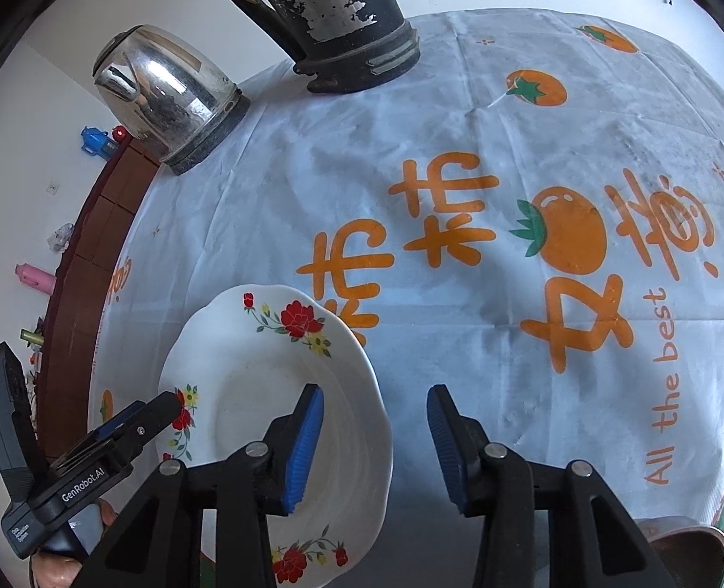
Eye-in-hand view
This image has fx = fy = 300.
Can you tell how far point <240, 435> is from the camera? ~0.168m.
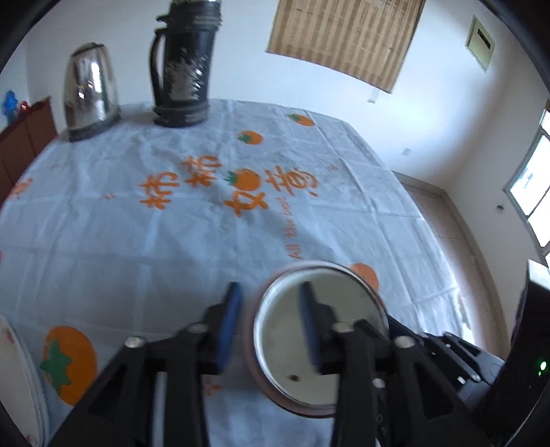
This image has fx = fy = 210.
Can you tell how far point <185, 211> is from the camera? ~0.254m.
